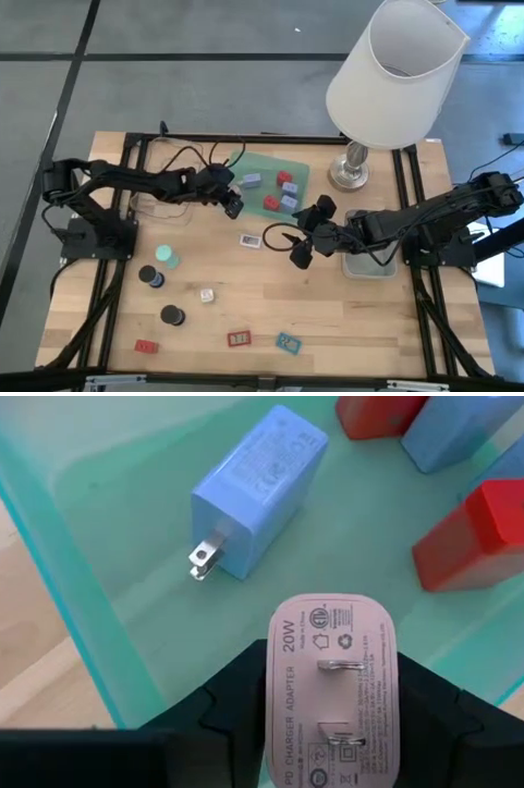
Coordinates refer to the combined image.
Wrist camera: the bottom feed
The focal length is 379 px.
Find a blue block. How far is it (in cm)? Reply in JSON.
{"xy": [255, 485], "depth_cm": 13.2}
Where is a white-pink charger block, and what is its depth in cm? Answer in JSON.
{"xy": [331, 690], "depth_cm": 7.8}
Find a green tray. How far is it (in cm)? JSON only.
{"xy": [69, 529], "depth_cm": 16.2}
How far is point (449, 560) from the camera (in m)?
0.165
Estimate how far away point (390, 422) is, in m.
0.201
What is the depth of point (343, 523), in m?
0.192
